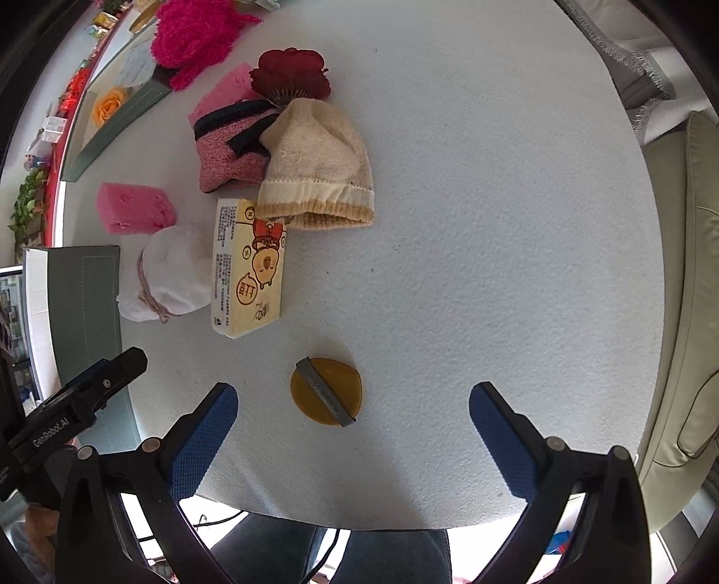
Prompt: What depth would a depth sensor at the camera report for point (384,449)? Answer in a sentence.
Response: From the lens, point (384,449) is about 0.171 meters away.

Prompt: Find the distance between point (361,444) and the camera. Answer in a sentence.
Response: The camera depth at point (361,444) is 0.174 meters.

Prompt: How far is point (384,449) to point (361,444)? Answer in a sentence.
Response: Measured in 3D, the distance from point (384,449) to point (361,444) is 0.016 meters.

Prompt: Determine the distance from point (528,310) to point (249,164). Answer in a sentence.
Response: The distance from point (528,310) to point (249,164) is 0.185 meters.

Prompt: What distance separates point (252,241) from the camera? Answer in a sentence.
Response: Measured from the camera, point (252,241) is 0.137 meters away.

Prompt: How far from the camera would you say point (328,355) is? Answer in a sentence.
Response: Along the camera's viewing axis, point (328,355) is 0.170 meters out.

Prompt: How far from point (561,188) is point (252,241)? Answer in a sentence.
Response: The estimated distance from point (561,188) to point (252,241) is 0.184 meters.

